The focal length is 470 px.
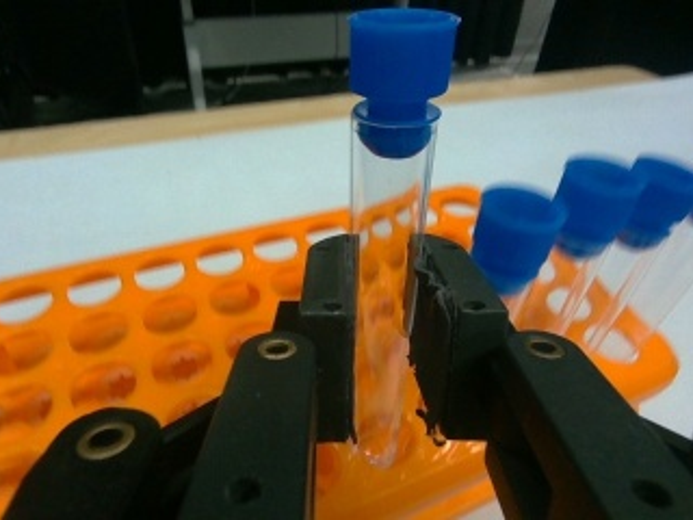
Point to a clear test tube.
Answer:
[393, 204]

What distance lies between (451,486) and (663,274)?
0.291 feet

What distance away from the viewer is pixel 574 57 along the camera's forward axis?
135.3cm

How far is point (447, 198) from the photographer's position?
0.745 feet

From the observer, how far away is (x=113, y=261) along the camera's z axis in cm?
17.6

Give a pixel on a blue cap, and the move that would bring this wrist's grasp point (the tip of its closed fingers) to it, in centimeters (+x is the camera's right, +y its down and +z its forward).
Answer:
[401,59], offset (0.0, -3.3, -5.3)

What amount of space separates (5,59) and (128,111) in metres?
0.433

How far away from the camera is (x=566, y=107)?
463mm

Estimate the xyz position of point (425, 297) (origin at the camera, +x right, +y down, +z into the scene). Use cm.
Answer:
(1.4, 0.7, 8.3)

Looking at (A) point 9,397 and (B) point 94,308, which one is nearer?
(A) point 9,397

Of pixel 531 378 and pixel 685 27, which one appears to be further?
pixel 685 27

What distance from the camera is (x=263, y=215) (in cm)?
28.9

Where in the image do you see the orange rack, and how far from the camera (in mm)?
(94,326), 155 mm

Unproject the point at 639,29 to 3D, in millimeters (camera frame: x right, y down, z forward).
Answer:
(714, -562, 1150)

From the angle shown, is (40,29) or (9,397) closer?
(9,397)

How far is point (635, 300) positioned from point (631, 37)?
52.09 inches

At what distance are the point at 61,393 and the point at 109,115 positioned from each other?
174.0 cm

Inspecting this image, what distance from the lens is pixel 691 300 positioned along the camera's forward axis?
255mm

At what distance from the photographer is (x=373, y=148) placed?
68 millimetres

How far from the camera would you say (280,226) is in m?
0.199
